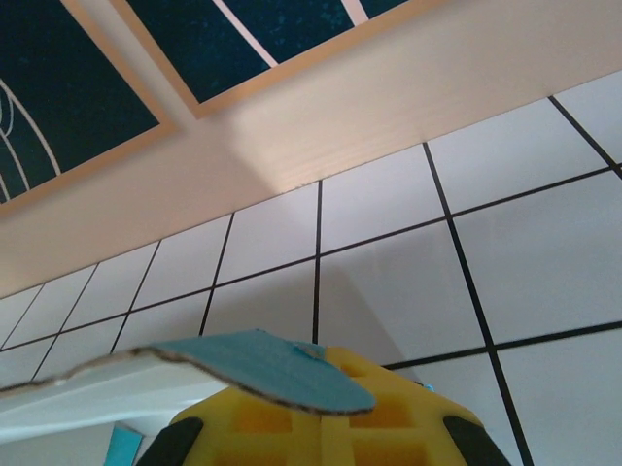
**Give me the depth of the surface at (476, 350). In inches, please.**
about 7.7 inches

**Give me the depth of the surface at (575, 304). In inches, please.**
about 7.4 inches

**Give me the depth of the surface at (604, 440). In inches, please.**
about 5.9 inches

**Give me the depth of the surface at (392, 56). In inches, please.**
about 11.2 inches

**Give me the depth of the surface at (429, 152). In inches, please.**
about 12.6 inches

**Give me the depth of the surface at (462, 291). In inches, please.**
about 8.7 inches

